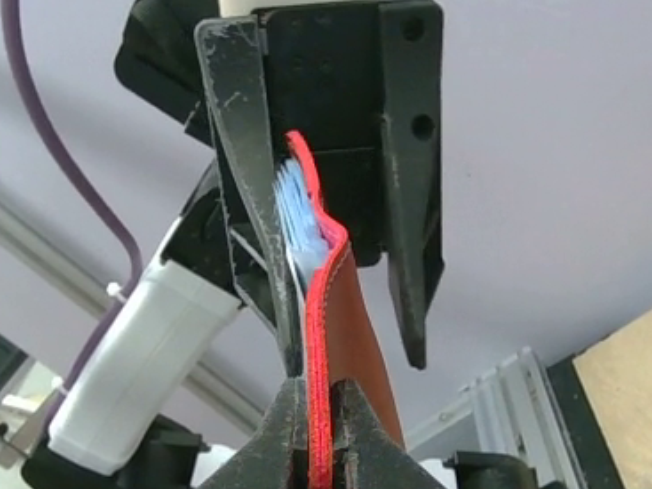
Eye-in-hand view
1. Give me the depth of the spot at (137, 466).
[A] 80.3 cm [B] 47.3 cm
[B] 47.3 cm
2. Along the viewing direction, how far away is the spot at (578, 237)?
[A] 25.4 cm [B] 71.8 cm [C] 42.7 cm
[B] 71.8 cm
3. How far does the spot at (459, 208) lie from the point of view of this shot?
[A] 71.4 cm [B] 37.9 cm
[A] 71.4 cm
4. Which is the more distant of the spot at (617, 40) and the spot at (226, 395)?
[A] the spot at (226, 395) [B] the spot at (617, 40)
[A] the spot at (226, 395)
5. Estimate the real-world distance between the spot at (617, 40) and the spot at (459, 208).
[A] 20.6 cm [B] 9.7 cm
[A] 20.6 cm
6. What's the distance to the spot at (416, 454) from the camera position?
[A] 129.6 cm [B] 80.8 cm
[B] 80.8 cm
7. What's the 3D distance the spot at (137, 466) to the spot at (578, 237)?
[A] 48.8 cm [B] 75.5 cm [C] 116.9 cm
[A] 48.8 cm
